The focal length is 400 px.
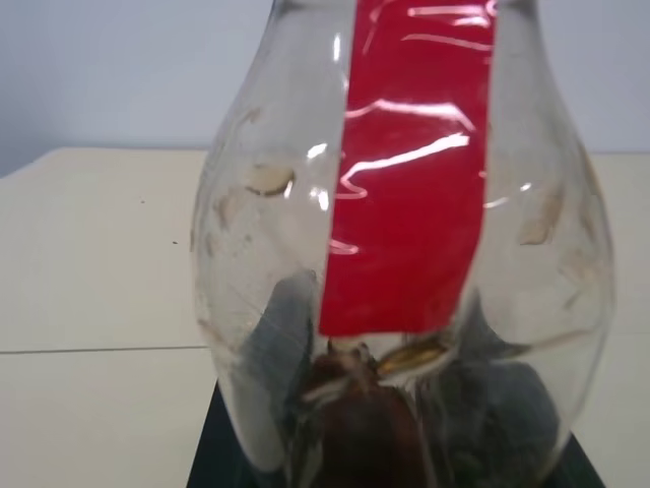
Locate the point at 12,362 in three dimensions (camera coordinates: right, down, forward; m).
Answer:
(-0.177, 0.066, 0.224)

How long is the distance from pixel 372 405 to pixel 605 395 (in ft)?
0.72

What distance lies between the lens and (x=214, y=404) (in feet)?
0.23

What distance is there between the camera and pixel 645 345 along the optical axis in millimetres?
236

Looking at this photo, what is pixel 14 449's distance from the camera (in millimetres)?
178

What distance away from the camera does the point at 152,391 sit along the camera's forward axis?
207mm

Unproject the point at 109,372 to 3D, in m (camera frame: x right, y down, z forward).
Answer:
(-0.119, 0.069, 0.218)

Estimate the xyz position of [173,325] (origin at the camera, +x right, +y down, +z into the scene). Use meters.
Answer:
(-0.096, 0.050, 0.252)

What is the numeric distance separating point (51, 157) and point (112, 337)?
46.5 centimetres

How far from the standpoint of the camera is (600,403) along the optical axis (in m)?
0.20

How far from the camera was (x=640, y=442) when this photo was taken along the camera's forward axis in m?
0.18

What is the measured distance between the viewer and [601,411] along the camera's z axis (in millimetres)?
196

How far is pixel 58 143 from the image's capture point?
1.816 feet

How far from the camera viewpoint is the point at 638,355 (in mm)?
229

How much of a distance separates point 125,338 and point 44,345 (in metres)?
0.05
